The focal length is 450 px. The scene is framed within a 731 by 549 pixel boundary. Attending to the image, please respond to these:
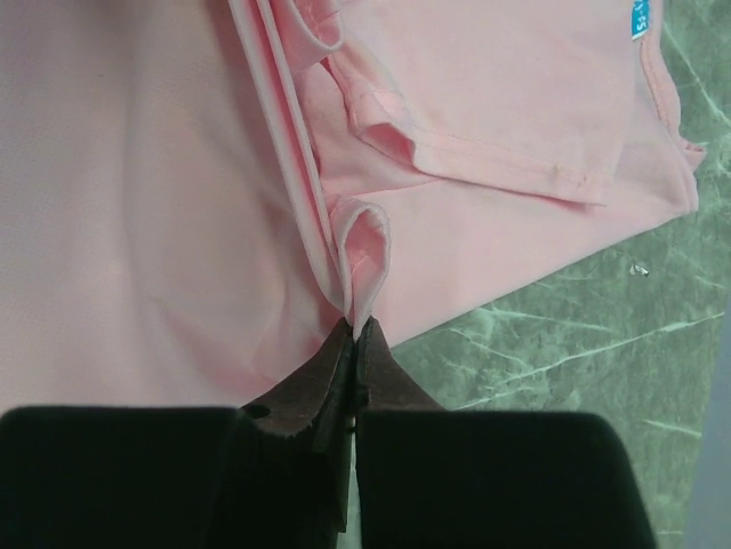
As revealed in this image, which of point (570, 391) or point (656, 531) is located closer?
point (570, 391)

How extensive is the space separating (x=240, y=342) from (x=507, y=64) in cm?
17.5

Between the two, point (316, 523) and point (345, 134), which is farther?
point (345, 134)

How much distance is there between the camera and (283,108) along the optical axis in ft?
0.51

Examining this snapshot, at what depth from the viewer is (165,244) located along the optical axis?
6.60 inches

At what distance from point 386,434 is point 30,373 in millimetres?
177

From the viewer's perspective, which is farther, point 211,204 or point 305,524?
point 211,204

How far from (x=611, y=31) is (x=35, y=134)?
26.1 centimetres

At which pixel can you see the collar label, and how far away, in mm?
(640, 17), 235 mm

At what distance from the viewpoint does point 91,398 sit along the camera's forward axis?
166 millimetres

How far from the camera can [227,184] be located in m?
0.17

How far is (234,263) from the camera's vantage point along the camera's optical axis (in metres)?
0.18

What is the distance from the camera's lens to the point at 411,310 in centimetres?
21.5

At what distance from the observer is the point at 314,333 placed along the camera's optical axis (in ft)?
0.58

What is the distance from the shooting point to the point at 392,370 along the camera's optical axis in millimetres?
97

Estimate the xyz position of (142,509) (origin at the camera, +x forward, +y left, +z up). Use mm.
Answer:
(30, 15, -16)

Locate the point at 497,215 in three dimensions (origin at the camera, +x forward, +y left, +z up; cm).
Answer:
(22.3, -6.1, 2.8)

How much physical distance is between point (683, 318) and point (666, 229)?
0.215ft
